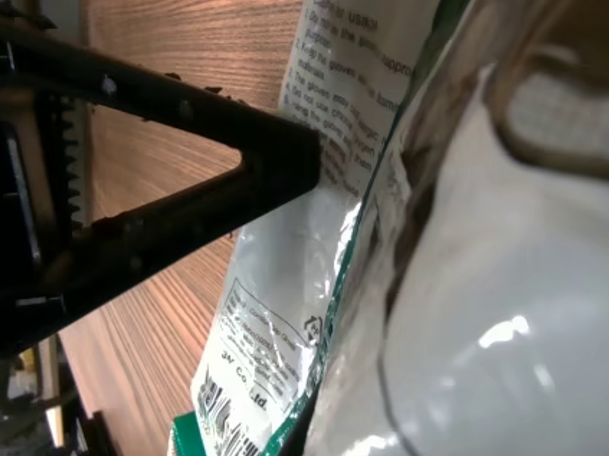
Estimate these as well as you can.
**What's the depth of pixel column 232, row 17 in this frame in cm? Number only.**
16

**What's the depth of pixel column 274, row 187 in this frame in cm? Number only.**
12

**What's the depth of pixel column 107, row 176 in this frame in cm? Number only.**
34

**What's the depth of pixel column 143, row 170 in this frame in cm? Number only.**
27

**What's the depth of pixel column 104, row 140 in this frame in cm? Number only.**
34

